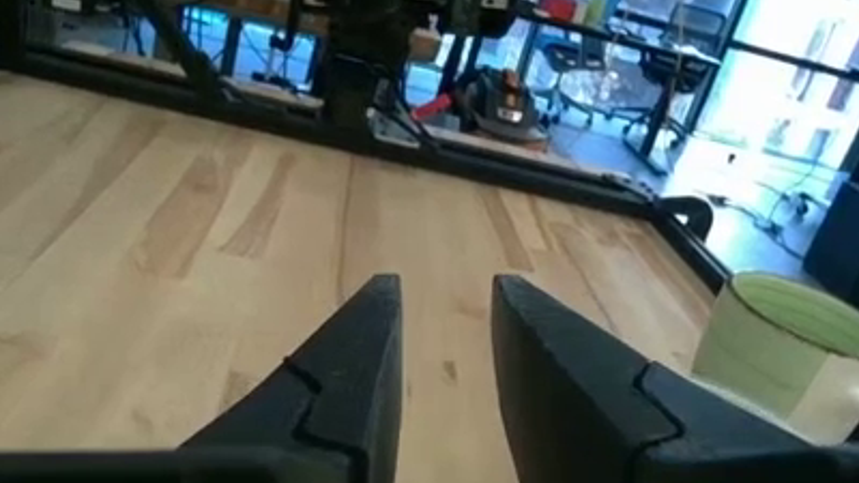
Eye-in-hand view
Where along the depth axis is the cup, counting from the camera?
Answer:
Roughly 34.2 centimeters.
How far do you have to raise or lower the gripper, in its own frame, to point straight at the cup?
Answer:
13.9 centimeters down.
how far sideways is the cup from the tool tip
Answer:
Around 18.7 centimeters right.
